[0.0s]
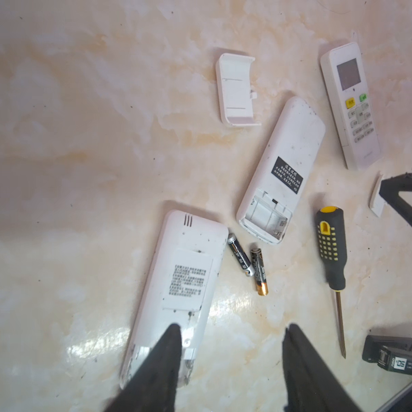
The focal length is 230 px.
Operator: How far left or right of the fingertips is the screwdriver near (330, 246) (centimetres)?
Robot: right 10.8
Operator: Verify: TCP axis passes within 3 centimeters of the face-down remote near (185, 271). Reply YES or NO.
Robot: NO.
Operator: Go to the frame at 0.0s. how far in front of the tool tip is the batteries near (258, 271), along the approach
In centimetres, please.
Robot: 10.8
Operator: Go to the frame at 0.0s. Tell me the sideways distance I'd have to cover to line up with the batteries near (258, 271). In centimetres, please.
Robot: right 2.8
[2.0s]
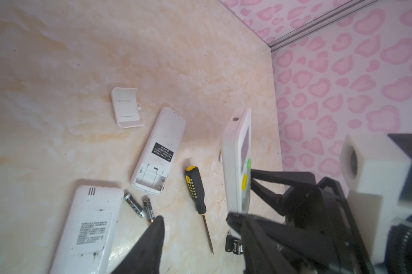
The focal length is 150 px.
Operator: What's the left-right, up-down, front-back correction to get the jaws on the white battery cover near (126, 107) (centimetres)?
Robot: left 11.4, up 2.0, forward 16.7
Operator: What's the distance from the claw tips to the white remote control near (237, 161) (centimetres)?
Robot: 5.0
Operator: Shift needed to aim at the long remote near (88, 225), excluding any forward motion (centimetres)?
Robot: left 13.1, down 7.9
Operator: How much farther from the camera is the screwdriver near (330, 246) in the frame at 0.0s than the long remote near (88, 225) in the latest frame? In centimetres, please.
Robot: 6.8
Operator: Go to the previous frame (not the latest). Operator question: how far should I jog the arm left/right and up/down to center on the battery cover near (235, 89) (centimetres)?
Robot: right 0.6, up 8.2
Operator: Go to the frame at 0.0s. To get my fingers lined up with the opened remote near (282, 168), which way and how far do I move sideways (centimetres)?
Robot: right 5.0
